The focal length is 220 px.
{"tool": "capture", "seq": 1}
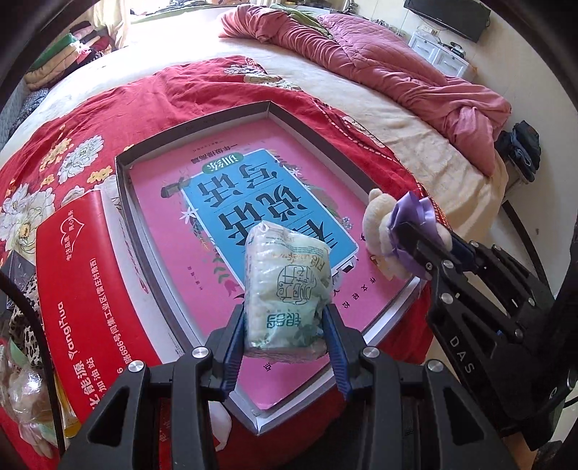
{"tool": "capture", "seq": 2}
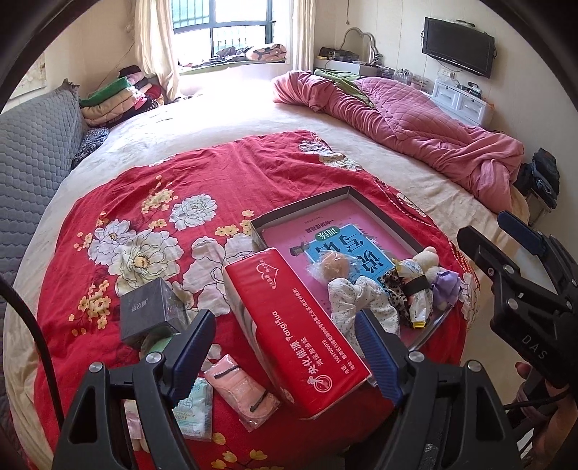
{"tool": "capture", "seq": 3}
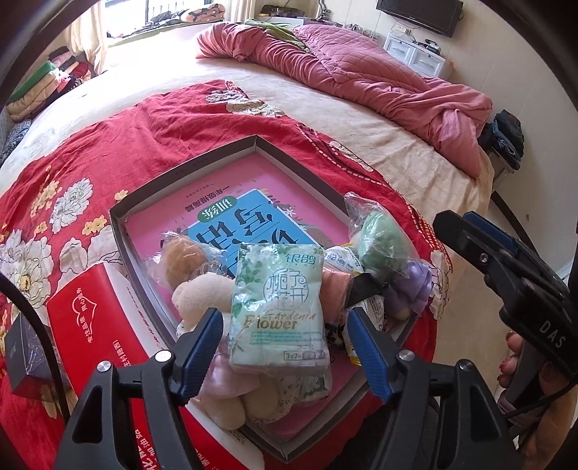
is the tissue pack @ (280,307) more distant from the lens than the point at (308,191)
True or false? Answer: false
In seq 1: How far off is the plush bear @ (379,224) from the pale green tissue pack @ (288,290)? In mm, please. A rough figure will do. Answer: 108 millimetres
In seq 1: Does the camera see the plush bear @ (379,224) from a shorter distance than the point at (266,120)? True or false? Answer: true
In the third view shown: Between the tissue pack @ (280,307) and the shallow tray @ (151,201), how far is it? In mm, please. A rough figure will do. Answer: 219 millimetres
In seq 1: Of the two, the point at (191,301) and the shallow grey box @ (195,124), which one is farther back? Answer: the shallow grey box @ (195,124)
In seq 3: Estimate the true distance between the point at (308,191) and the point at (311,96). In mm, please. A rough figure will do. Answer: 393 millimetres
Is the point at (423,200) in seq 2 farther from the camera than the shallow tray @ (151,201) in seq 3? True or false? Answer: true
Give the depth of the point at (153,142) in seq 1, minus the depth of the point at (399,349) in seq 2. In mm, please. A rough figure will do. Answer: 129 millimetres
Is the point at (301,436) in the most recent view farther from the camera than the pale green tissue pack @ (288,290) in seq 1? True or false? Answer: true
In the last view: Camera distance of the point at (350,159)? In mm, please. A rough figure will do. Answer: 313 millimetres
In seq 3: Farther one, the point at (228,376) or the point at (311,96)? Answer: the point at (311,96)
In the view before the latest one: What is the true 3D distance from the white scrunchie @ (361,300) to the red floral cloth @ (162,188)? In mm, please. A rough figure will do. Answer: 515 millimetres
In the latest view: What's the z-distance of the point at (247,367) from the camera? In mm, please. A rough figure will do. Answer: 97 millimetres
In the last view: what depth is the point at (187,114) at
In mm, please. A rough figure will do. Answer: 325 millimetres
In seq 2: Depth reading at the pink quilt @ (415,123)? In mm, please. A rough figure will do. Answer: 599 millimetres
